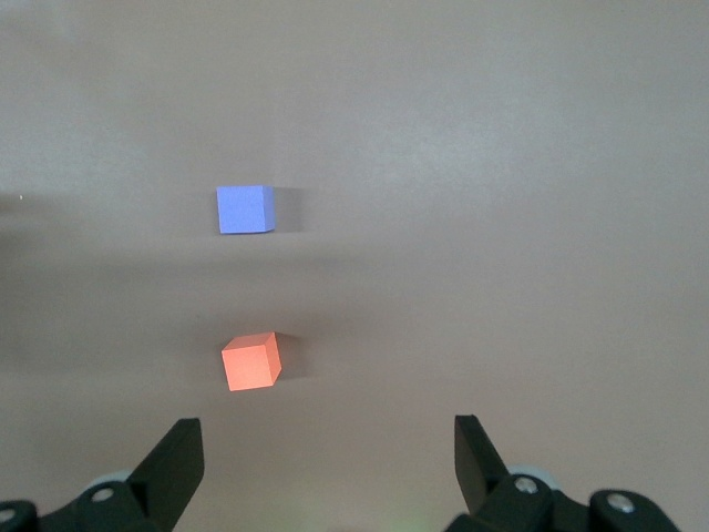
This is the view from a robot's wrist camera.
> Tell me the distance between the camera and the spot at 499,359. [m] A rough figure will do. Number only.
0.64
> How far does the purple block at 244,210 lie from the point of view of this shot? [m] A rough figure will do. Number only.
0.55
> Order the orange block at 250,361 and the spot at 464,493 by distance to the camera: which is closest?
spot at 464,493
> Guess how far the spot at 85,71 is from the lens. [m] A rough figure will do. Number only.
0.59
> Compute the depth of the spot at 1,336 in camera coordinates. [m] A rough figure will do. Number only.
0.66
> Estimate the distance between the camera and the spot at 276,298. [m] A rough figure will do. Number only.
0.64
